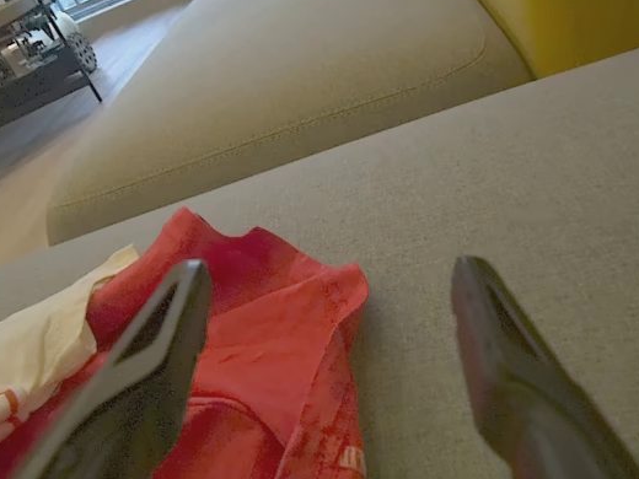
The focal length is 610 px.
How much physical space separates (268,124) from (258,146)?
0.023m

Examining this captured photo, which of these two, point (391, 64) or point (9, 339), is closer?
point (9, 339)

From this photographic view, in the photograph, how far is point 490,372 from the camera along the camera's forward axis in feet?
0.285

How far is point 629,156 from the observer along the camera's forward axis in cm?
28.1

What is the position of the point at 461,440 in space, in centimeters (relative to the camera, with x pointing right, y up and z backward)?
(4.5, -6.3, -20.2)

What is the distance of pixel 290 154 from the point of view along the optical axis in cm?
57.0

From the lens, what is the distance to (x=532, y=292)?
0.238m

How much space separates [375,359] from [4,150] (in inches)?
85.17

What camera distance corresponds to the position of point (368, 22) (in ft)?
2.122

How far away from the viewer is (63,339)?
26.2 cm

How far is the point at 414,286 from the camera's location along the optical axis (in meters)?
0.264

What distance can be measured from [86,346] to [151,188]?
0.370 m

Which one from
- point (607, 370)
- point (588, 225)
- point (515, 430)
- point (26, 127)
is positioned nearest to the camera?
point (515, 430)

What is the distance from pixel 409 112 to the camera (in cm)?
54.4

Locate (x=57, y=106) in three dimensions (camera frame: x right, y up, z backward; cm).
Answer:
(-100.2, 51.0, -228.7)

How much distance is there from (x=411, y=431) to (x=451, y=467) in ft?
0.063

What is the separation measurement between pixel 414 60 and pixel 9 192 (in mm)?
1496

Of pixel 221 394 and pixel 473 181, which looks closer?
pixel 221 394

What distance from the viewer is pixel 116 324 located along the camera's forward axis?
0.887ft

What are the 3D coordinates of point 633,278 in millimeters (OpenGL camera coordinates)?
(115, -14, -225)

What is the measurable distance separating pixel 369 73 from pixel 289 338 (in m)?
0.380

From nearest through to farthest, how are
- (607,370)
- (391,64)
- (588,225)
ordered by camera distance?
(607,370) < (588,225) < (391,64)
